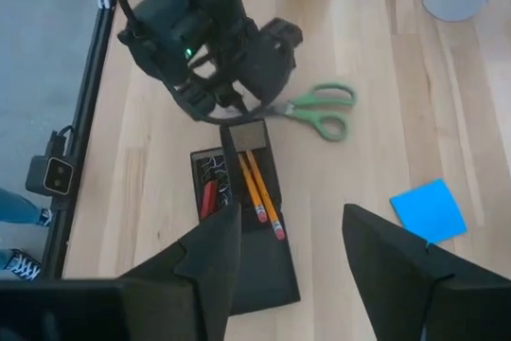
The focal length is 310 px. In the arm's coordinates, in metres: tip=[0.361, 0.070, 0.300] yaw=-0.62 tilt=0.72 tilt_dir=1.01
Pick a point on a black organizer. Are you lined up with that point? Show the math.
Black organizer: at (266, 288)
Where the gripper would land, going straight down: (287, 268)
Error right in the image: about -0.027 m
Error up in the image: about -0.024 m
Image right, in the arm's axes = (cos(yaw), sin(yaw)) = (cos(-0.62), sin(-0.62)) = (0.814, -0.581)
Image up, in the arm's axes = (-sin(yaw), cos(yaw)) = (0.581, 0.814)
Move = error right * image right + error up * image up = -0.027 * (0.814, -0.581) + (-0.024) * (0.581, 0.814) = (-0.036, -0.004) m
Target = tip + move = (0.361, 0.070) + (-0.036, -0.004) = (0.325, 0.066) m
Distance to move = sqrt((-0.036)^2 + (-0.004)^2) = 0.036 m
Lined up (within 0.02 m)? 0.036 >= 0.02, so no
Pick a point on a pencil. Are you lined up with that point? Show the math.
Pencil: at (271, 206)
Where the gripper would land, going straight down: (287, 268)
Error right in the image: about -0.017 m
Error up in the image: about 0.055 m
Image right, in the arm's axes = (cos(yaw), sin(yaw)) = (cos(-0.62), sin(-0.62)) = (0.814, -0.581)
Image up, in the arm's axes = (-sin(yaw), cos(yaw)) = (0.581, 0.814)
Move = error right * image right + error up * image up = -0.017 * (0.814, -0.581) + 0.055 * (0.581, 0.814) = (0.018, 0.055) m
Target = tip + move = (0.361, 0.070) + (0.018, 0.055) = (0.379, 0.125) m
Distance to move = sqrt(0.018^2 + 0.055^2) = 0.058 m
Lined up (within 0.02 m)? 0.058 >= 0.02, so no
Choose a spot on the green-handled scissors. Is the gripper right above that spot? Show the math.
Green-handled scissors: at (319, 98)
Where the gripper would land, going straight down: (287, 268)
Error right in the image: about 0.054 m
Error up in the image: about 0.248 m
Image right, in the arm's axes = (cos(yaw), sin(yaw)) = (cos(-0.62), sin(-0.62)) = (0.814, -0.581)
Image up, in the arm's axes = (-sin(yaw), cos(yaw)) = (0.581, 0.814)
Move = error right * image right + error up * image up = 0.054 * (0.814, -0.581) + 0.248 * (0.581, 0.814) = (0.188, 0.170) m
Target = tip + move = (0.361, 0.070) + (0.188, 0.170) = (0.549, 0.240) m
Distance to move = sqrt(0.188^2 + 0.170^2) = 0.253 m
Lined up (within 0.02 m)? 0.253 >= 0.02, so no
